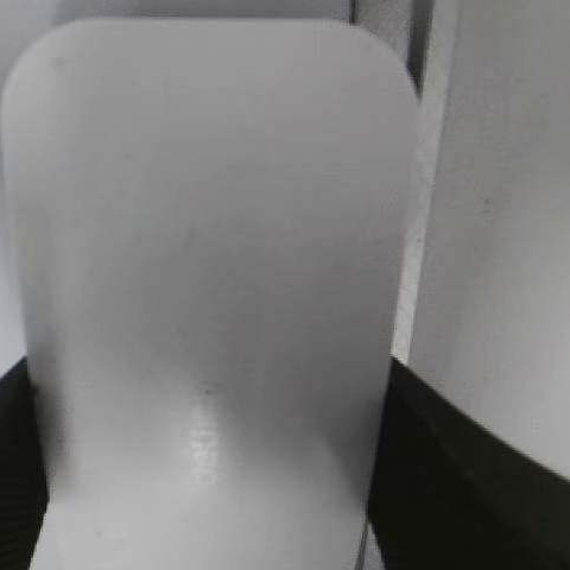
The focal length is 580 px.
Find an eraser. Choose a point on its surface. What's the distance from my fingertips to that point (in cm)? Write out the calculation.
Where the fingertips would meet: at (204, 385), depth ≈ 12.1 cm
Eraser: at (208, 273), depth ≈ 9.2 cm
Forward = object depth − fingertip depth = 9.2 − 12.1 = -2.9 cm
Right of the fingertips ≈ 0.1 cm
Down from the fingertips ≈ -2.4 cm
Straight-line distance = √(forward² + right² + down²) = √((-2.9)² + 0.1² + (-2.4)²) = 3.8 cm
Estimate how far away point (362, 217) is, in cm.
9.0
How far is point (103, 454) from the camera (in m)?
0.104
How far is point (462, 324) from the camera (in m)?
0.136
